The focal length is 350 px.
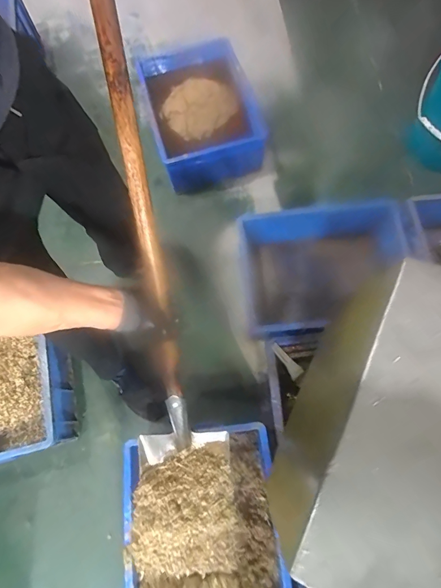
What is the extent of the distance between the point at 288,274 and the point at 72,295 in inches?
33.07

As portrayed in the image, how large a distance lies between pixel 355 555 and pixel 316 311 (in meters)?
0.881

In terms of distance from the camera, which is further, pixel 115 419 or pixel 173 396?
pixel 115 419

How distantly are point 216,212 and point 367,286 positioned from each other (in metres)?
0.571

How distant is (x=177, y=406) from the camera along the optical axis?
66.7cm

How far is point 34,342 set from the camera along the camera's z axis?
104.4 centimetres

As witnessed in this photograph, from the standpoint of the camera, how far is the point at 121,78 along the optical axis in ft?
1.569

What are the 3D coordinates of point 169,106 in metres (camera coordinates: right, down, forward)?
(-0.182, -0.667, 1.248)

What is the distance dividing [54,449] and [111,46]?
104.3cm

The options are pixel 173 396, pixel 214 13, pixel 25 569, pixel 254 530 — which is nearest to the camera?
pixel 173 396

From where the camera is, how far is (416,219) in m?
1.067

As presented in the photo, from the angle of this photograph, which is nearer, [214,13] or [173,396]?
[173,396]

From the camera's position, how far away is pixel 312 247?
3.967 ft

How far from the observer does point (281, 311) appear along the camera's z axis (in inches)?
45.22

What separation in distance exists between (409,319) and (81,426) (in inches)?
39.72

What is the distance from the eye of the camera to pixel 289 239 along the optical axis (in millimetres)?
1237

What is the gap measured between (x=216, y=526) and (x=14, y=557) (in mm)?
710

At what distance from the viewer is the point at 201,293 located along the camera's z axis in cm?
119.5

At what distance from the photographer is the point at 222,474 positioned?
686mm

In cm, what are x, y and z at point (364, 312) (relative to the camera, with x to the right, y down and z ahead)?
(43.9, 5.6, 107.0)

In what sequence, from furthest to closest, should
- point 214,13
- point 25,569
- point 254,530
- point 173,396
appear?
1. point 214,13
2. point 25,569
3. point 254,530
4. point 173,396

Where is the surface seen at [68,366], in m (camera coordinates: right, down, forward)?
(-0.474, 0.224, 1.091)

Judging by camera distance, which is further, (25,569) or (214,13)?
(214,13)
